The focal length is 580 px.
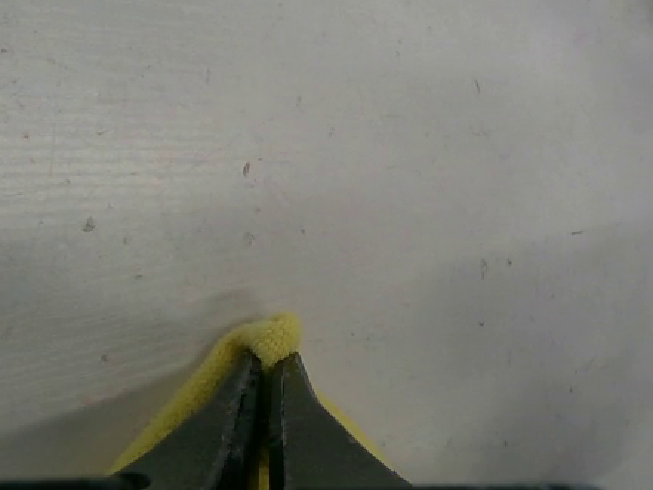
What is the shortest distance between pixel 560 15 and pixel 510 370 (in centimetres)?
14.7

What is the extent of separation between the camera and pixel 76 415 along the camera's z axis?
127 mm

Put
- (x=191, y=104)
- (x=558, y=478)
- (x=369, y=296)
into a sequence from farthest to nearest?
(x=558, y=478) → (x=369, y=296) → (x=191, y=104)

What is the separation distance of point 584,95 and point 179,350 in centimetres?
20.5

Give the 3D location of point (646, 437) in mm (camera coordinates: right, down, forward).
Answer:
(156, 94, 283)

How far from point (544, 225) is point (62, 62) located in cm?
18.3

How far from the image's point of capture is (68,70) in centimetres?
12.9

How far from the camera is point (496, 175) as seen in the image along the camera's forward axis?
21.7 cm

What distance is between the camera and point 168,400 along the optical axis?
140 mm

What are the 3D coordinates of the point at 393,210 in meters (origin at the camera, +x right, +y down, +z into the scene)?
(0.021, -0.011, 0.186)

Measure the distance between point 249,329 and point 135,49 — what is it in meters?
0.07

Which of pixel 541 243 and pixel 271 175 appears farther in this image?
pixel 541 243

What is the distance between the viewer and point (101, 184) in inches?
5.21

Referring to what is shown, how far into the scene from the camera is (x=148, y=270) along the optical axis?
0.14m

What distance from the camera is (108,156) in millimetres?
133

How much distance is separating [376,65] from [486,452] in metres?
0.14

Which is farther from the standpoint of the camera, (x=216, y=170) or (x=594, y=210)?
(x=594, y=210)

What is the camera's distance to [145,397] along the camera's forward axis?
13.7 cm

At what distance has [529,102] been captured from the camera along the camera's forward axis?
230 mm

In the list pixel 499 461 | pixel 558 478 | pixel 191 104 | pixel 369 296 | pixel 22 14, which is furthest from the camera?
pixel 558 478

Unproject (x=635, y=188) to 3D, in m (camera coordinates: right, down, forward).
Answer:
(0.146, -0.026, 0.278)

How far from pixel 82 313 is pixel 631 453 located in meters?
0.26

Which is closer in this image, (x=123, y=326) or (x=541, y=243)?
(x=123, y=326)
